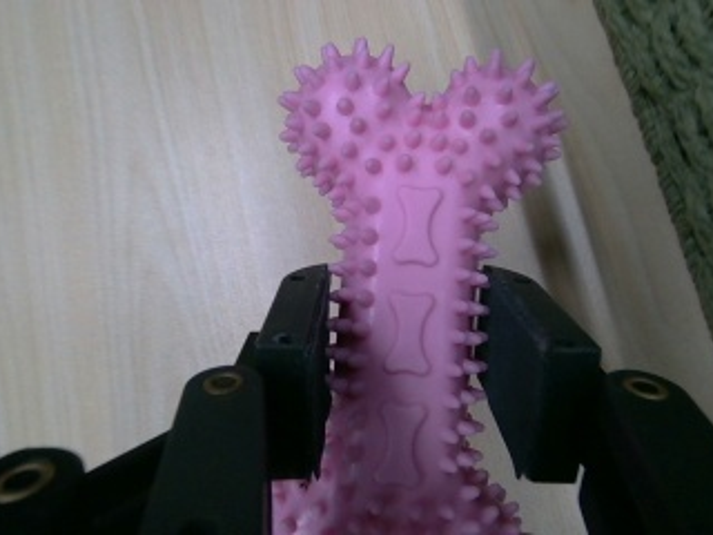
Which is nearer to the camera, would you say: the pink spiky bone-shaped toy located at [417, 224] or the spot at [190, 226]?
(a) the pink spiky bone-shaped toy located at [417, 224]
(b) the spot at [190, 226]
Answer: (a)
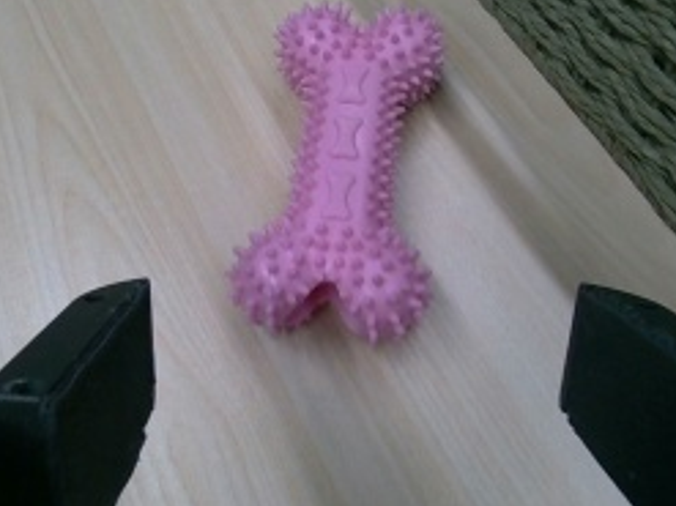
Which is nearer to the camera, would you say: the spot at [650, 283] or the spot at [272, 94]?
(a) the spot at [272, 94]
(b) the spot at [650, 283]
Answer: (b)
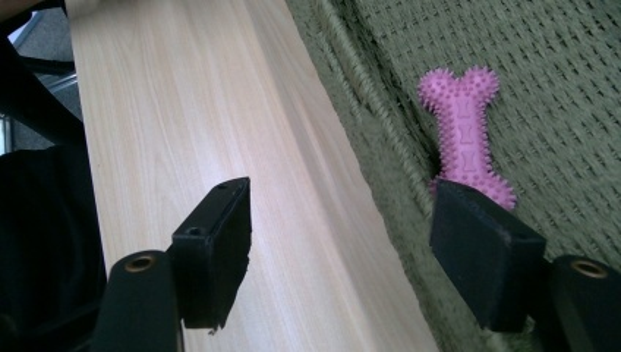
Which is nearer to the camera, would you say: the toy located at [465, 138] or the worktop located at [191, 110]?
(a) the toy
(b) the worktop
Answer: (a)
